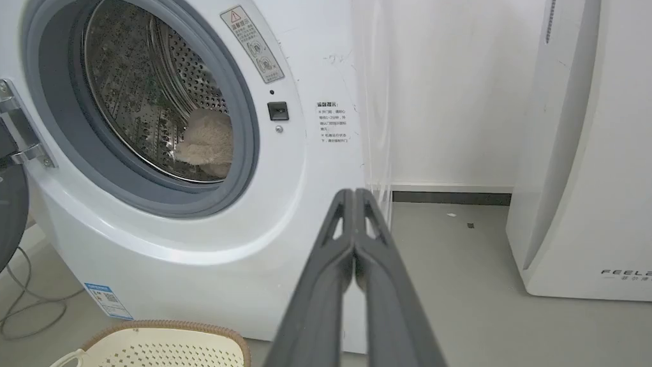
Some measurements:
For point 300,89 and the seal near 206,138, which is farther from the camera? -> the seal near 206,138
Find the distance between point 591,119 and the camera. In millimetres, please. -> 407 mm
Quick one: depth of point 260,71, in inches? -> 13.7 in
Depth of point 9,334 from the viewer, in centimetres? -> 75.7 cm
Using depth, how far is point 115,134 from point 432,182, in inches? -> 30.6 in
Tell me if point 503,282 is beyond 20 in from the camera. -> yes
